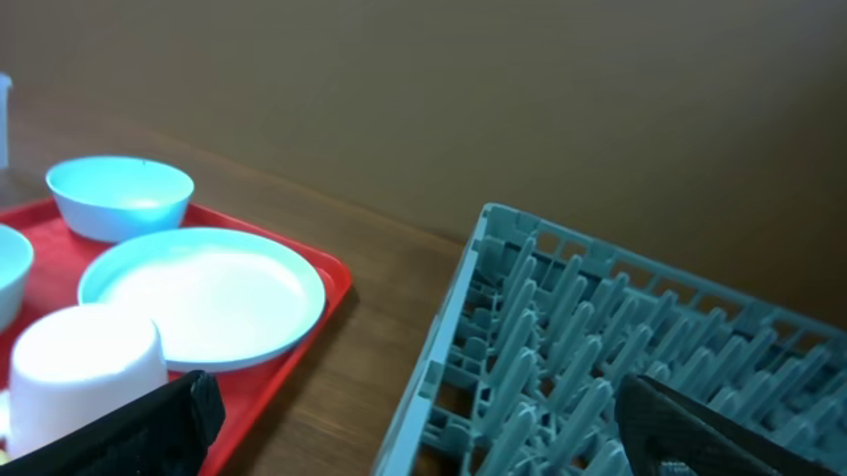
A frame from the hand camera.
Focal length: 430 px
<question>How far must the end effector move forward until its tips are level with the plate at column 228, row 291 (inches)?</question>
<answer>10 inches</answer>
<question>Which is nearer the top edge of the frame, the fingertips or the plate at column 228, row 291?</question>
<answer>the plate at column 228, row 291</answer>
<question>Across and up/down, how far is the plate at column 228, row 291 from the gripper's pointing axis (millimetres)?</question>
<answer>left by 175 millimetres / down by 135 millimetres</answer>
